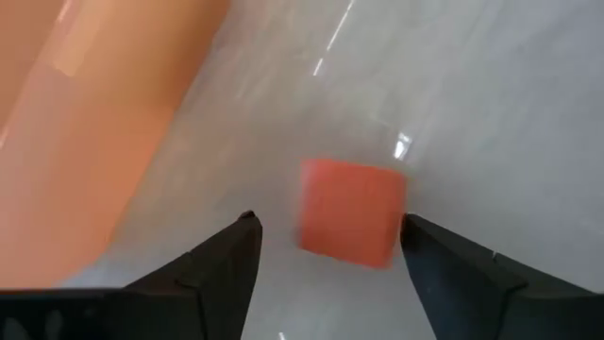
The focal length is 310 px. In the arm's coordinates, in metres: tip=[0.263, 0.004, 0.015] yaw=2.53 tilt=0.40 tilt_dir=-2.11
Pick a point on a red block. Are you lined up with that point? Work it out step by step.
Red block: at (349, 212)
Going straight down, the gripper lands at: (332, 225)
Gap right in the picture ≈ 0.006 m
Gap up in the picture ≈ 0.004 m
Picture right, in the arm's axes = (cos(yaw), sin(yaw)) = (cos(2.53), sin(2.53)) = (-0.819, 0.574)
Picture up, in the arm's axes = (-sin(yaw), cos(yaw)) = (-0.574, -0.819)
Move = gap right * picture right + gap up * picture up = 0.006 * (-0.819, 0.574) + 0.004 * (-0.574, -0.819) = (-0.007, 0.000) m
Target = tip + move = (0.263, 0.004) + (-0.007, 0.000) = (0.256, 0.004) m
Length of the move = sqrt((-0.007)^2 + 0.000^2) = 0.007 m
Lined up (within 0.02 m)? 0.007 < 0.02, so yes
